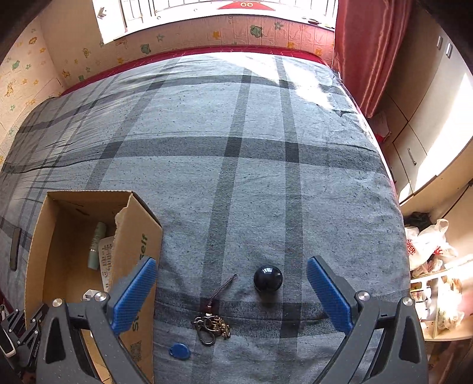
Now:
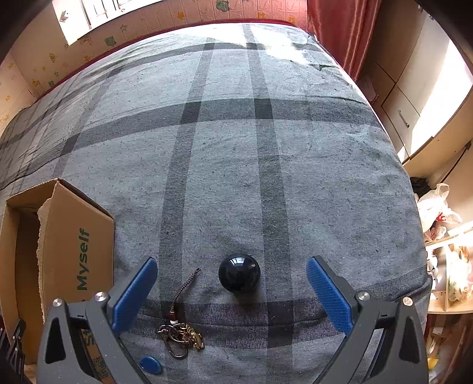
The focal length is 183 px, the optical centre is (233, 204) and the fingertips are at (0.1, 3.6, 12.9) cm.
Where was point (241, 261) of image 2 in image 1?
[270, 270]
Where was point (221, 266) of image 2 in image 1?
[256, 273]
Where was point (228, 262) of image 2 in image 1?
[261, 270]
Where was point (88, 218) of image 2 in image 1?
[148, 226]
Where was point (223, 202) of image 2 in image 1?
[258, 227]
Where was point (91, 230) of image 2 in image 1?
[149, 236]
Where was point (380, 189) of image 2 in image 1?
[375, 227]
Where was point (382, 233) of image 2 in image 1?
[372, 260]
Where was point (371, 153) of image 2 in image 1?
[372, 197]
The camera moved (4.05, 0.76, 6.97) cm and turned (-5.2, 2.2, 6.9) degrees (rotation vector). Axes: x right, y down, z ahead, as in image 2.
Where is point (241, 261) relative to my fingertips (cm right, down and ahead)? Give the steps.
Same point in image 1: (270, 270)
Lens distortion: too large to triangulate
Estimated depth ~ 15.2 cm
Right of the camera ~ 0.7 cm
Down from the camera ~ 4.9 cm
Offset = (right, down, depth) - fingertips = (0.7, 4.9, 15.2) - (0.1, 3.6, 12.9) = (0.6, 1.3, 2.3) cm
Would the fingertips close on that exact spot? no
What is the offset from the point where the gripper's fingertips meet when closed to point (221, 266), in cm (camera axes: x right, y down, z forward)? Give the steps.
Same point in image 1: (256, 273)
Lens distortion: too large to triangulate
Estimated depth ~ 15.5 cm
Right of the camera ~ -1.0 cm
Down from the camera ~ 5.5 cm
Offset = (right, down, depth) - fingertips = (-1.0, 5.5, 15.5) - (0.1, 3.6, 12.9) = (-1.1, 1.9, 2.6) cm
Would the fingertips close on that exact spot? no
